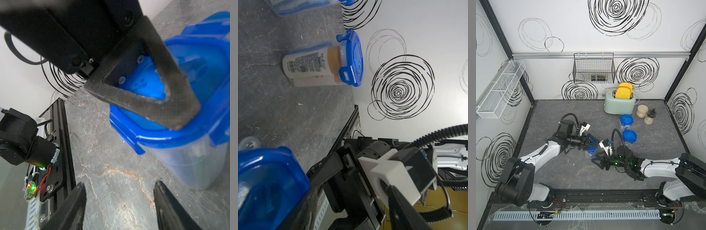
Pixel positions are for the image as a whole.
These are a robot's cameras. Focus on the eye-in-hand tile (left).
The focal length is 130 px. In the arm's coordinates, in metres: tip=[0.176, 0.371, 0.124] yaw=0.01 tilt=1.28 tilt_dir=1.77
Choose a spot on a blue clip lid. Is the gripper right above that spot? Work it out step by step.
Blue clip lid: pixel (219, 79)
Going straight down, the gripper lands at: (167, 212)
Offset right in the picture ≈ 0.079 m
Offset up in the picture ≈ 0.031 m
Picture right, in the arm's axes = (cos(yaw), sin(yaw)) = (cos(0.01), sin(0.01)) = (1.000, 0.010)
Picture up, in the arm's axes = (-sin(yaw), cos(yaw)) = (-0.010, 1.000)
Move = offset right · picture right + offset up · picture up = 0.079 · (1.000, 0.010) + 0.031 · (-0.010, 1.000) = (0.079, 0.032) m
Target = tip + move = (0.176, 0.371) + (0.079, 0.032) = (0.255, 0.403) m
Distance to move = √(0.079² + 0.032²) = 0.085 m
Lined up (within 0.02 m)? 0.085 ≥ 0.02, so no
